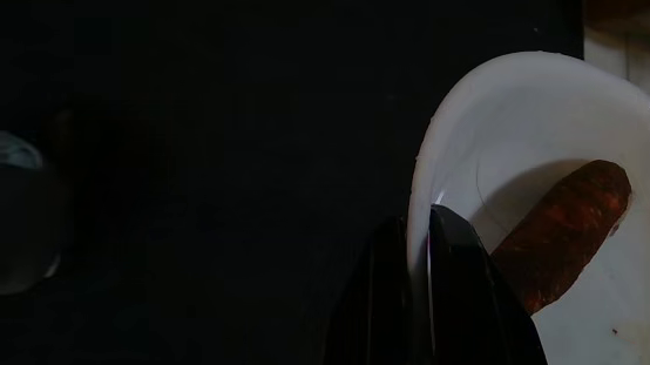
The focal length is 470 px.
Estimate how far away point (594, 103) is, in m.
0.152
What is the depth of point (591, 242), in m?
0.143
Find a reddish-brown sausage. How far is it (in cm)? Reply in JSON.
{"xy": [561, 232], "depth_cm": 13.7}
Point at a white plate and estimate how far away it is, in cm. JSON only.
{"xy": [609, 347], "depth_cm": 14.7}
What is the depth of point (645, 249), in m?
0.168
